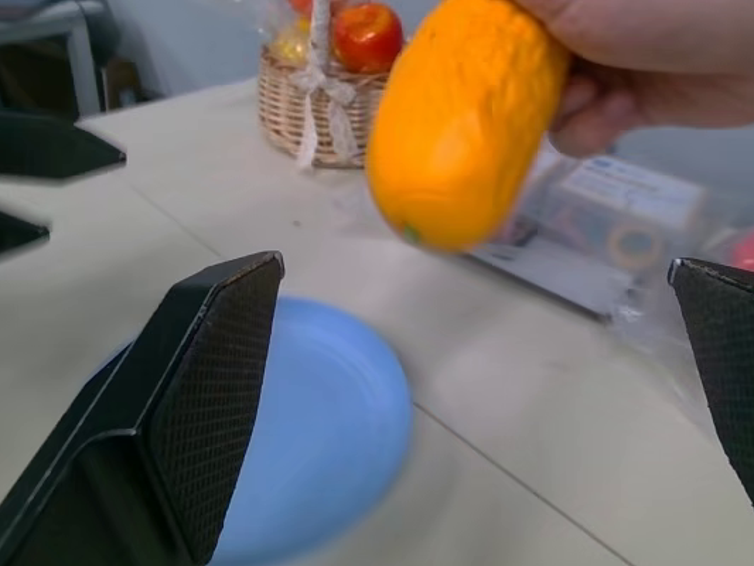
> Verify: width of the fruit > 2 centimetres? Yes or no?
Yes
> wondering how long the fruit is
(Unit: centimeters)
7.2 centimetres
